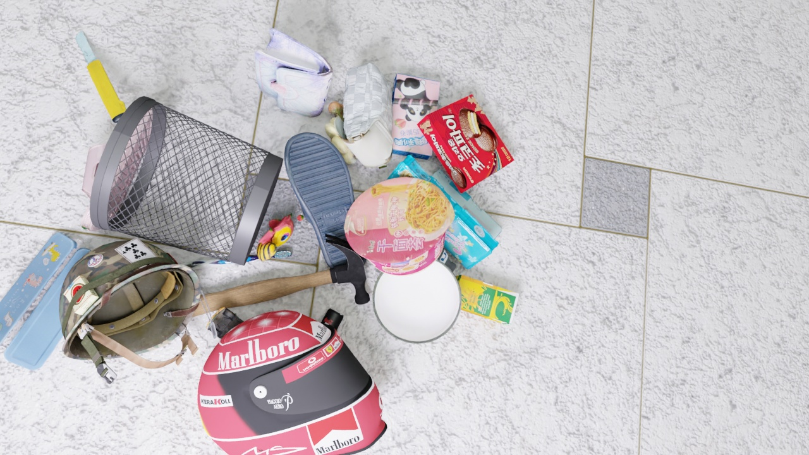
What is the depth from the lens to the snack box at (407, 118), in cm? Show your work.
Edges: (414, 76), (405, 155)
Real size across the line of sight: about 15.3 cm
Size in the image = sqrt((414 - 405)^2 + (155 - 76)^2) = 80 px
Focal length: about 580 px
Distance from the camera = focal length * real size / size in the image = 580 * 15.3 / 80 = 110.9 cm
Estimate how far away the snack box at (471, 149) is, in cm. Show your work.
Edges: (443, 107), (487, 177)
Real size across the line of sight: about 15.6 cm
Size in the image = sqrt((487 - 443)^2 + (177 - 107)^2) = 83 px
Distance from the camera = focal length * real size / size in the image = 580 * 15.6 / 83 = 109.0 cm
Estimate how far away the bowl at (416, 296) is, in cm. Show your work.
Edges: (372, 300), (461, 300)
Real size across the line of sight: about 15.7 cm
Size in the image = 461 - 372 = 89 px
Distance from the camera = focal length * real size / size in the image = 580 * 15.7 / 89 = 102.3 cm
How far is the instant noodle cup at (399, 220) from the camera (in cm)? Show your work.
Edges: (343, 225), (450, 225)
Real size across the line of sight: about 18.2 cm
Size in the image = 450 - 343 = 107 px
Distance from the camera = focal length * real size / size in the image = 580 * 18.2 / 107 = 98.7 cm
